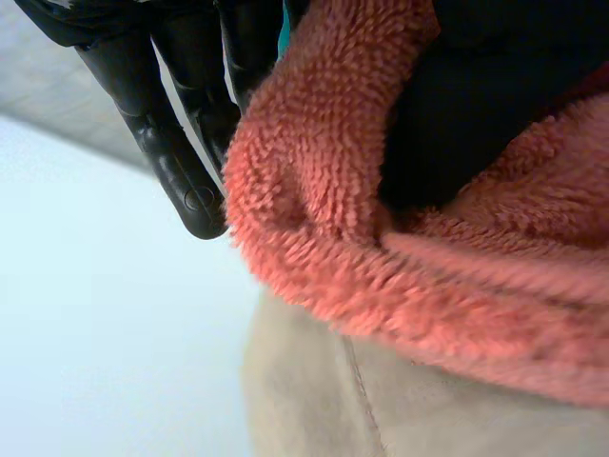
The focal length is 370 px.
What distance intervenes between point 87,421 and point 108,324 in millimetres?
113

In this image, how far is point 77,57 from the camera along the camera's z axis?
51.8 cm

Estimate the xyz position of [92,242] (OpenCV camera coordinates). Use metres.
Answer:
(-0.292, 0.015, 0.510)

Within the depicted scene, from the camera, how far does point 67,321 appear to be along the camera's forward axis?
472 mm

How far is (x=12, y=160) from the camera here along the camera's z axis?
0.529m

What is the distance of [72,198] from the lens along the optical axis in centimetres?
52.6

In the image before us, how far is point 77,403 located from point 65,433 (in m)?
0.032

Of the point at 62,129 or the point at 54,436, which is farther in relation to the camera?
the point at 62,129

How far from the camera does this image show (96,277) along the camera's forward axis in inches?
19.53

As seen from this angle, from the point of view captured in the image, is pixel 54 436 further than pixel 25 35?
No

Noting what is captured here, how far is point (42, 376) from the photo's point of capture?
44.8cm

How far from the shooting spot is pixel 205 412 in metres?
0.465

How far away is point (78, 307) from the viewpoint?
48.0cm

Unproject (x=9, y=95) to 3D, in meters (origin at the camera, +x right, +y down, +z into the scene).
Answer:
(-0.435, -0.201, 0.546)

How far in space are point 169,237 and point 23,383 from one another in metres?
0.242

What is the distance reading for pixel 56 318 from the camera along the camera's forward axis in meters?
0.471

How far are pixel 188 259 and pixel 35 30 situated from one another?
378mm

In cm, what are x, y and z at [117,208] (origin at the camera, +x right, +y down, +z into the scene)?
(-26.9, -3.4, 53.2)

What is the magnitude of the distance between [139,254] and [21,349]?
17.5 cm

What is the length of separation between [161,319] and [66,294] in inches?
4.96
